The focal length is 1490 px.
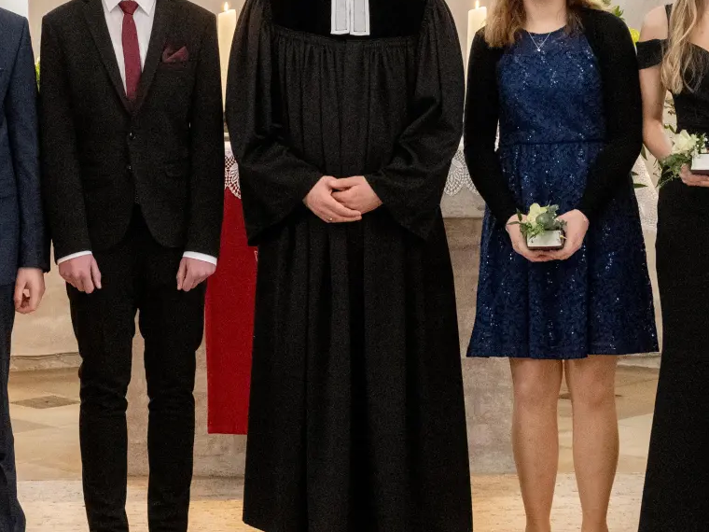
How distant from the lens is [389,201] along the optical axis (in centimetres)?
408

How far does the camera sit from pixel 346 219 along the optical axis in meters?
4.09

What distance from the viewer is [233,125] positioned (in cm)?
421

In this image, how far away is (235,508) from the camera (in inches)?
210

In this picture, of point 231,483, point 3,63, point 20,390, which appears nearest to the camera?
point 3,63

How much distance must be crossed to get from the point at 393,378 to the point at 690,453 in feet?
2.72

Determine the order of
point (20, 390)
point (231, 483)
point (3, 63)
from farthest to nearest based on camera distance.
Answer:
1. point (20, 390)
2. point (231, 483)
3. point (3, 63)

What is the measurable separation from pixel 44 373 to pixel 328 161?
4.72 meters

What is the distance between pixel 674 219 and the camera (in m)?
4.08

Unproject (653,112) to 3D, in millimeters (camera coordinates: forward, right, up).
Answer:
(4156, 830, 427)

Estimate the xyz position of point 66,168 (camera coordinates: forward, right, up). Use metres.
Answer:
(4.07, -0.79, 0.27)

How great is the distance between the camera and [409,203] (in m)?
4.10

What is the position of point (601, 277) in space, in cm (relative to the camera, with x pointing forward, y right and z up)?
(415, 68, -3)

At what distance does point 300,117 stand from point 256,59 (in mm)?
206

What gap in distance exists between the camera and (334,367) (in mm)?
4165

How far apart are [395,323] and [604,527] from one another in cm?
83

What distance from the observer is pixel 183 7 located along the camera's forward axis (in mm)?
4199

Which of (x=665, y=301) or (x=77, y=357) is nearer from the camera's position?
(x=665, y=301)

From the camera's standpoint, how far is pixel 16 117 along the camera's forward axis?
4.10 metres

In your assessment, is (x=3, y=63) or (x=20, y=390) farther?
(x=20, y=390)

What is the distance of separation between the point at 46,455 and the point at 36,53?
117 inches

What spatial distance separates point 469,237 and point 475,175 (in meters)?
1.43
